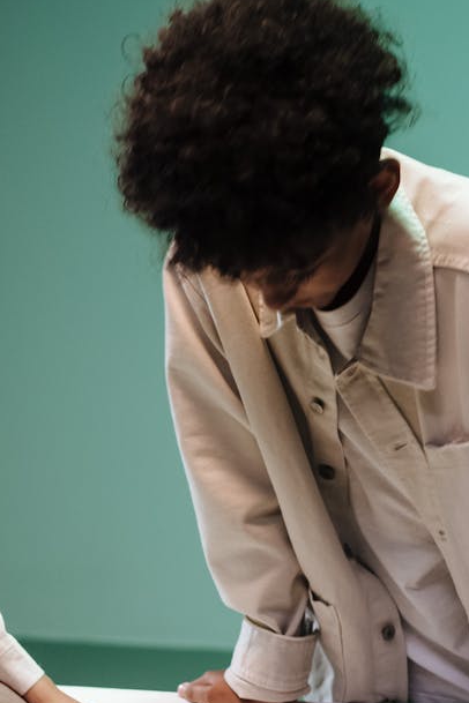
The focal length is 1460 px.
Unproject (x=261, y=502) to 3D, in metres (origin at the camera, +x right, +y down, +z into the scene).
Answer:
(0.03, 0.15, 1.44)

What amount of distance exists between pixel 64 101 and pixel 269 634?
1.78 m

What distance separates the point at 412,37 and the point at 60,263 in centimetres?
86

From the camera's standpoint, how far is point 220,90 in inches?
42.5

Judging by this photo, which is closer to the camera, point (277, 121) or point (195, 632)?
point (277, 121)

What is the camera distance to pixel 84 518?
123 inches

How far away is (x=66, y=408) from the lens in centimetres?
310

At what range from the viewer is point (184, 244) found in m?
1.11

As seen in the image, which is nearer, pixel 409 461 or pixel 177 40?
pixel 177 40

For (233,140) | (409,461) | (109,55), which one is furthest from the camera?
(109,55)

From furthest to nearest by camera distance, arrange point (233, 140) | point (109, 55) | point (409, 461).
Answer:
point (109, 55)
point (409, 461)
point (233, 140)

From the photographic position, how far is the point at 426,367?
4.19 ft

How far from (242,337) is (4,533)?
194cm

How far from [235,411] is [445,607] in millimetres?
278

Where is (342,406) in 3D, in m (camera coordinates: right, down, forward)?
(0.10, 0.05, 1.36)

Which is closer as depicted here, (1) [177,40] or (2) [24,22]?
(1) [177,40]

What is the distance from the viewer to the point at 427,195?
1.30 meters

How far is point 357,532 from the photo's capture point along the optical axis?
1.44 m

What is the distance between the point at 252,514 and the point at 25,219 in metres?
1.73

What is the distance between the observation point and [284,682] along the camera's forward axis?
143cm

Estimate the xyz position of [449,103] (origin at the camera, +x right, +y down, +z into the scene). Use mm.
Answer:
(405, -467, 2772)

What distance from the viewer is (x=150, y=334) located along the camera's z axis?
3034 millimetres

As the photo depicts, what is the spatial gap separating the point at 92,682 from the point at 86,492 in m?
0.42
